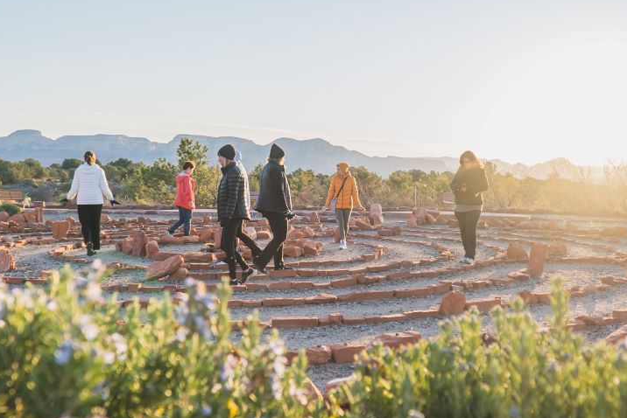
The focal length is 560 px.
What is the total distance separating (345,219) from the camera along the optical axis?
1334 centimetres

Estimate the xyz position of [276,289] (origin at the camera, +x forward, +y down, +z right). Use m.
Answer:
(9.05, 1.30, -0.59)

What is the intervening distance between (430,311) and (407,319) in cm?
33

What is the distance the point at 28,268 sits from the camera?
38.3 ft

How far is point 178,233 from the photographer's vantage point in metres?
15.4

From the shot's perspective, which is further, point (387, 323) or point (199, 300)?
point (387, 323)

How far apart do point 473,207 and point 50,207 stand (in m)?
25.4

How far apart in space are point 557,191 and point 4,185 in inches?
1528

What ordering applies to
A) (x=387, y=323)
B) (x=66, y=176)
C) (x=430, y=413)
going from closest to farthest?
1. (x=430, y=413)
2. (x=387, y=323)
3. (x=66, y=176)

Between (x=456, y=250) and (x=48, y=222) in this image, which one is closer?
(x=456, y=250)

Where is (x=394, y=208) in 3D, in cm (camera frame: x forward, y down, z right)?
(2713, -2, 400)

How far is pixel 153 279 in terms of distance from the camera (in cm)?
983

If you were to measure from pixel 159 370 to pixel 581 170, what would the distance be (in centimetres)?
2868

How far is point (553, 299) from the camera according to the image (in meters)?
2.69

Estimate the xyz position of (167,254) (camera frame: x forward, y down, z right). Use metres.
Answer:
(12.32, 0.98, -3.13)

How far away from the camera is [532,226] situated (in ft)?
58.1

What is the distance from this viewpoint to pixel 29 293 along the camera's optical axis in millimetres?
2524

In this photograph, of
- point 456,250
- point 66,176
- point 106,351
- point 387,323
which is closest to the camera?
point 106,351

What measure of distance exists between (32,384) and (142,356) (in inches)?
17.8

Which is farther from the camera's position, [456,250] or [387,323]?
[456,250]

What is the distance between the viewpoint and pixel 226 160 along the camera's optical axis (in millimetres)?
9175

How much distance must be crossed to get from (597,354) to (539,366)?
30 cm

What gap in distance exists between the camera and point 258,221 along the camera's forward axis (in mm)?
18779
